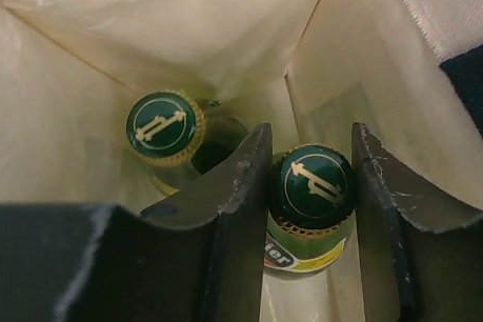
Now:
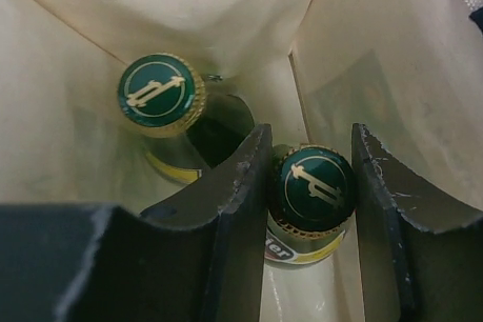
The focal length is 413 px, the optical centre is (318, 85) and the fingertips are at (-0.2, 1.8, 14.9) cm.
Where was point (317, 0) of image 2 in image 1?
[307, 34]
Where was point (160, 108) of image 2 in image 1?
[165, 141]
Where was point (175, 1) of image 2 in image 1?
[178, 41]
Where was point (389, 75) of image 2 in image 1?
[375, 106]
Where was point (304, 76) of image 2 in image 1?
[299, 98]
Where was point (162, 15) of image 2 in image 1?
[166, 52]
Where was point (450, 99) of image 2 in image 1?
[427, 133]
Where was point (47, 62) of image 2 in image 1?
[63, 99]
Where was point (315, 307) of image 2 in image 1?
[309, 319]
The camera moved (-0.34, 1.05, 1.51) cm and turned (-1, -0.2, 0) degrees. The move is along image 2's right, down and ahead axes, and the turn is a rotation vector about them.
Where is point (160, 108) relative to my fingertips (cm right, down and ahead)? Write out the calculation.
Same point in image 1: (165, 141)
Lens distortion: small
With the camera's turn undone = (165, 141) rotated by (1, 0.2, 0) degrees = (167, 134)
Shift in y = 134 - 108 = 26 px
Pixels from centre = 134 - 85 = 49 px
Depth = (focal length × move down - pixels from centre × move ahead) / shift = (413 × 1.05 - 49 × 1.51) / 26 = (433.65 - 73.99) / 26 = 359.66 / 26 = 13.8 cm
Right of the camera = (x - centre x) × depth / focal length = (160 - 318) × 13.8 / 413 = -5.3 cm
Down from the camera = (y - centre y) × depth / focal length = (108 - 85) × 13.8 / 413 = 0.8 cm
Offset = (right, down, depth) - fingertips = (-5.3, 0.8, 13.8) - (-0.2, 1.8, 14.9) = (-5.1, -1.0, -1.1) cm
Would the fingertips close on that exact spot? no
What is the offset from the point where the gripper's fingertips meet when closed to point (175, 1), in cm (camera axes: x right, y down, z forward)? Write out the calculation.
Same point in image 1: (178, 41)
Lens distortion: small
With the camera's turn undone = (178, 41) rotated by (1, 0.2, 0) degrees = (179, 34)
Shift in y = 34 - 1 = 33 px
Pixels from centre = 34 - 85 = -51 px
Depth = (focal length × move down - pixels from centre × move ahead) / shift = (413 × 1.05 - (-51) × 1.51) / 33 = (433.65 - (-77.01)) / 33 = 510.66 / 33 = 15.5 cm
Right of the camera = (x - centre x) × depth / focal length = (175 - 318) × 15.5 / 413 = -5.4 cm
Down from the camera = (y - centre y) × depth / focal length = (1 - 85) × 15.5 / 413 = -3.2 cm
Offset = (right, down, depth) - fingertips = (-5.4, -3.2, 15.5) - (-0.2, 1.8, 14.9) = (-5.2, -5.0, 0.6) cm
Would the fingertips close on that exact spot? no
